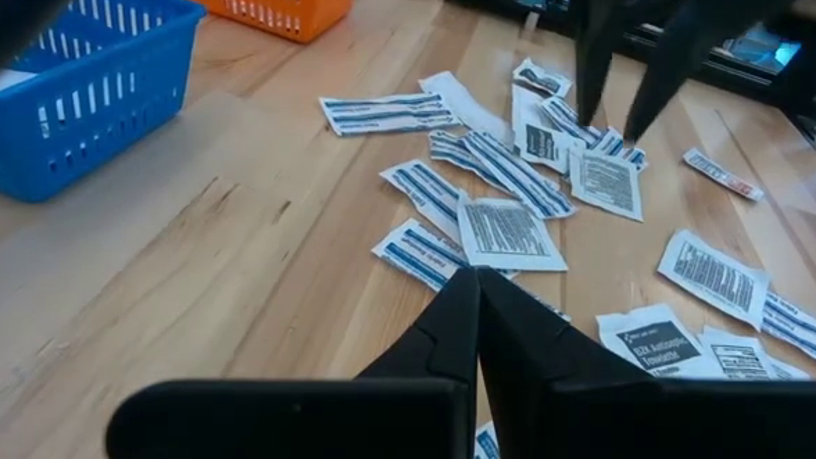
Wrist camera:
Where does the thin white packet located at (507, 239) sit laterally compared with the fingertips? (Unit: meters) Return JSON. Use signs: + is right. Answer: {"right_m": 0.026}
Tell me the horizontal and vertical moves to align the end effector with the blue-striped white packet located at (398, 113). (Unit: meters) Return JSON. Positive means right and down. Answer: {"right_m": -0.036, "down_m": -0.016}
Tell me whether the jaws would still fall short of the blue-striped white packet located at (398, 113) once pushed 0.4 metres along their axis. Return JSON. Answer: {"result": false}
